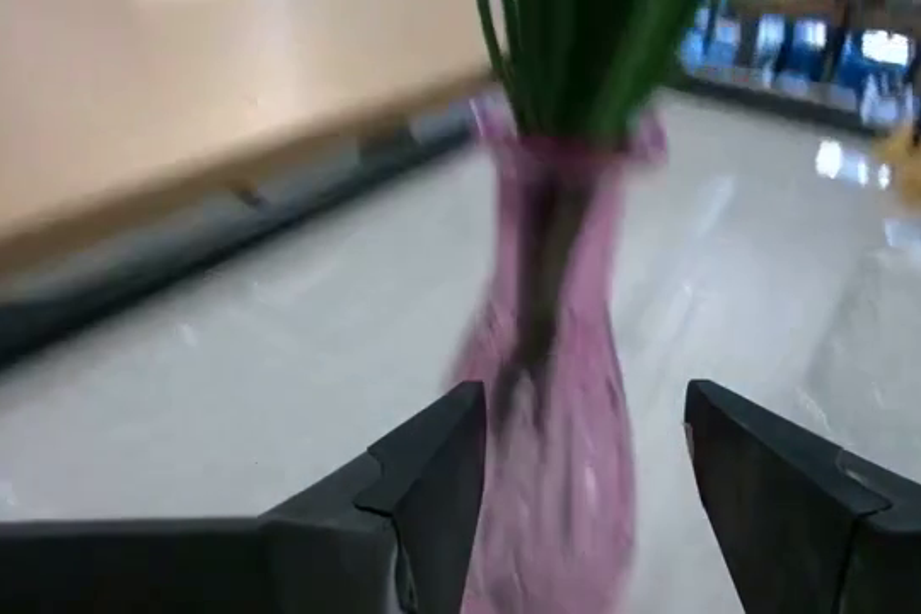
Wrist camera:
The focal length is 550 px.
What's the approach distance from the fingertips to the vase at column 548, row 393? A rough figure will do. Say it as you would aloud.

nineteen millimetres

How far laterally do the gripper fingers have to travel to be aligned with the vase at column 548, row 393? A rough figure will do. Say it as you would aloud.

left seven millimetres

